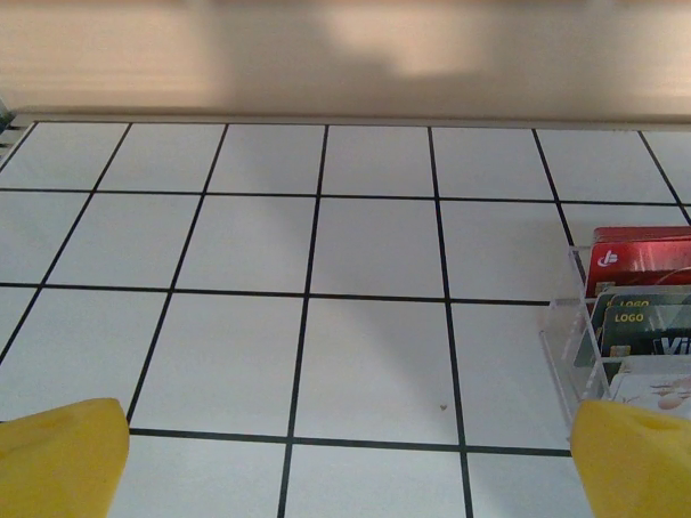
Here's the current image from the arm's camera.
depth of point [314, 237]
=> 35.5 cm
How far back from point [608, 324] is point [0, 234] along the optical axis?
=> 12.1 cm
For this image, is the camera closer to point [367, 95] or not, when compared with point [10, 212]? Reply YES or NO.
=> NO
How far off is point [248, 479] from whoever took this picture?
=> 24.9 cm
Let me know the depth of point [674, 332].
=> 24.3 cm
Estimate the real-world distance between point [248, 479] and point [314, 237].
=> 17.8 cm
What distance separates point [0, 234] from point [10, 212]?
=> 2.4 cm
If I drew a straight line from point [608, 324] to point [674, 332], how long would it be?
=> 3.7 cm
